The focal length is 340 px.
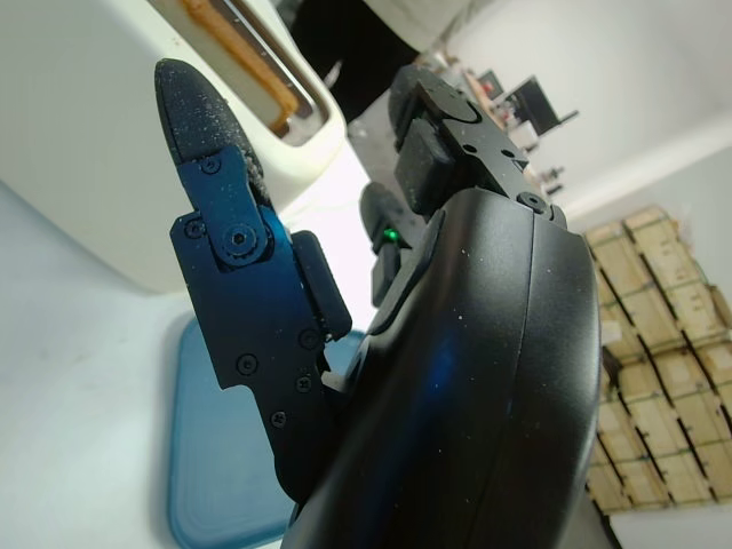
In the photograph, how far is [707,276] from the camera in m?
3.08

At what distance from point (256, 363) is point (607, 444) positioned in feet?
13.50

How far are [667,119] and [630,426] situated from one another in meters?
2.73

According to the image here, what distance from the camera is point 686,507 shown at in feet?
9.45

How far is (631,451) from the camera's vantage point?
3.00m

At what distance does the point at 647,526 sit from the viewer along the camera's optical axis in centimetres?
301.4

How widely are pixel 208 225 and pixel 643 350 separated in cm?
426.0

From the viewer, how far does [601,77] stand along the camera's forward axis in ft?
10.21

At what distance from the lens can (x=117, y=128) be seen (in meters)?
0.17

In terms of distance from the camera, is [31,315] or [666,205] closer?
[31,315]

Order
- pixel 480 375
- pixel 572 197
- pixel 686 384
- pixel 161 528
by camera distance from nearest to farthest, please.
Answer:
pixel 480 375, pixel 161 528, pixel 686 384, pixel 572 197

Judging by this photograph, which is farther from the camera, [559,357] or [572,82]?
[572,82]

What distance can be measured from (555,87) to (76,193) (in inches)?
161.97

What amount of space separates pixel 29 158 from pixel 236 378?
0.23 metres

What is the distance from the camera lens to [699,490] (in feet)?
9.22

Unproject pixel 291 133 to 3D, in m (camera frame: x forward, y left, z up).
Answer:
(0.188, 0.034, 0.074)

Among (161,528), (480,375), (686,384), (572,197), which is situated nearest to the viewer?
(480,375)

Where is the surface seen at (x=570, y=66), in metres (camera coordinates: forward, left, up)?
(3.195, -2.033, 1.899)

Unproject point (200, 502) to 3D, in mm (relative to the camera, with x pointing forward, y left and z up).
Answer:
(221, 99, -151)

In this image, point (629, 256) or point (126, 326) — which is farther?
point (629, 256)

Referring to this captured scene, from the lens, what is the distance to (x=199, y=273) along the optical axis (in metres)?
0.07

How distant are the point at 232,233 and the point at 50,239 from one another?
0.785 ft

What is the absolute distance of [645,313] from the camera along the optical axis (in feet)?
10.64
